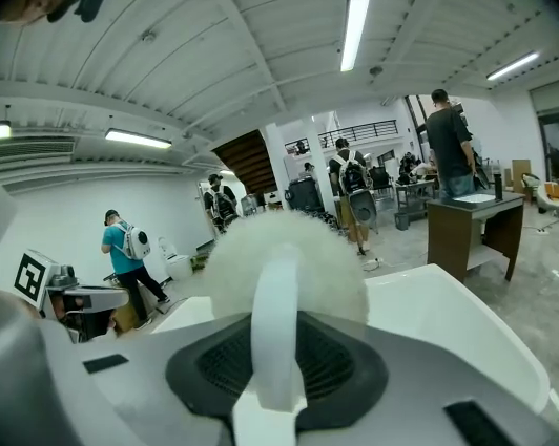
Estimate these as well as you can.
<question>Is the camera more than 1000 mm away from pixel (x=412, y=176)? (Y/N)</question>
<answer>Y.</answer>
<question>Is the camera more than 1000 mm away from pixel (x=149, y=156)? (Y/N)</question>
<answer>Y.</answer>
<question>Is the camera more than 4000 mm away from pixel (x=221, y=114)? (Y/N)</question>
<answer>N.</answer>
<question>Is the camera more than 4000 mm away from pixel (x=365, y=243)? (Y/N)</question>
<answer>N.</answer>
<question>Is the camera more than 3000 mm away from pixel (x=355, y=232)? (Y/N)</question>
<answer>N.</answer>
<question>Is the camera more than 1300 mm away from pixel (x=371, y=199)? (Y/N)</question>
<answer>Y.</answer>
